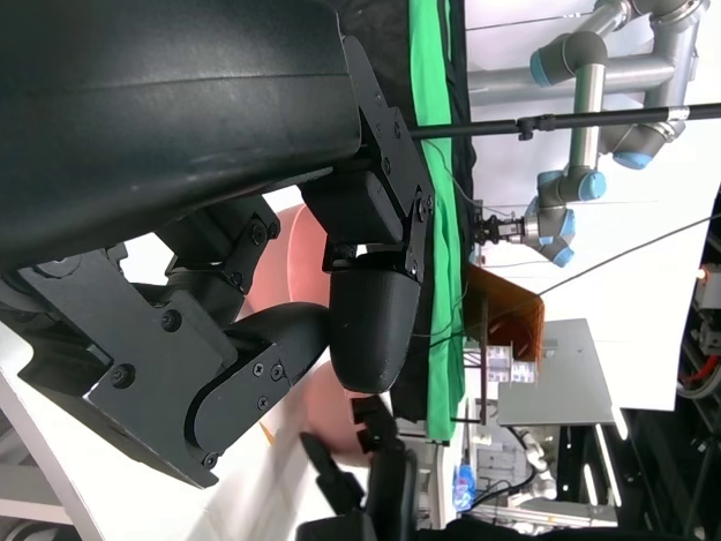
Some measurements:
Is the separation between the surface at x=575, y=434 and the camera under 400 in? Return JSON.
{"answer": true}
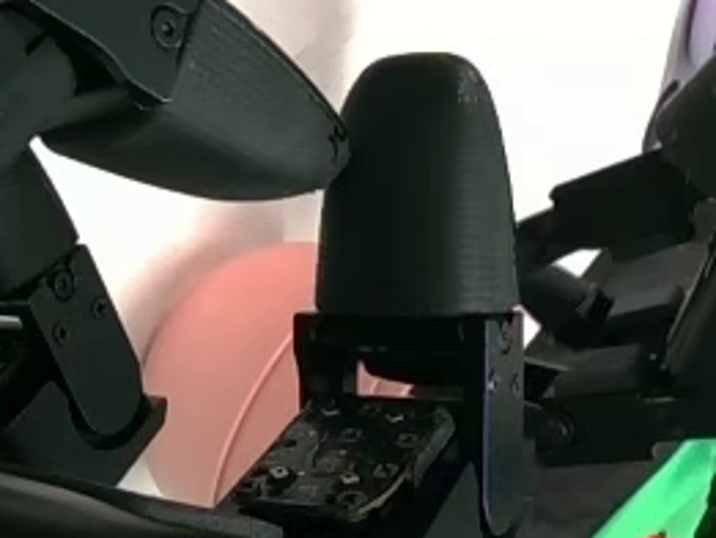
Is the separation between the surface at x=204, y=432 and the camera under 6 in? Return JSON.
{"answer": false}
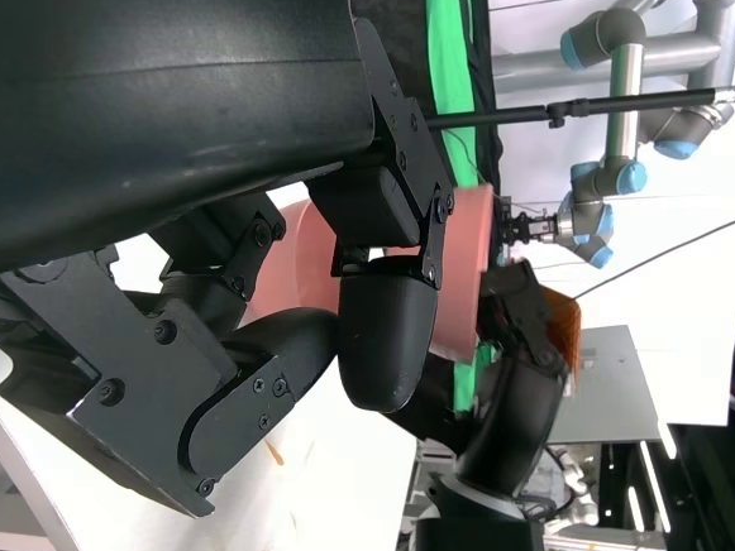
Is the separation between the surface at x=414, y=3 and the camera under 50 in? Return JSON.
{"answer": true}
